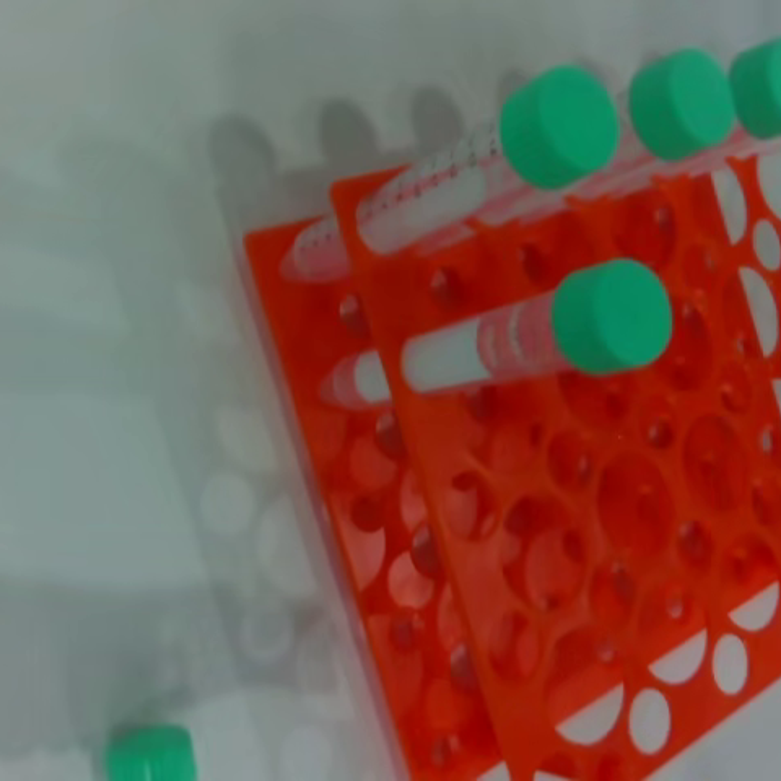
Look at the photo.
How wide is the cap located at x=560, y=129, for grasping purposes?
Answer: 0.9 inches
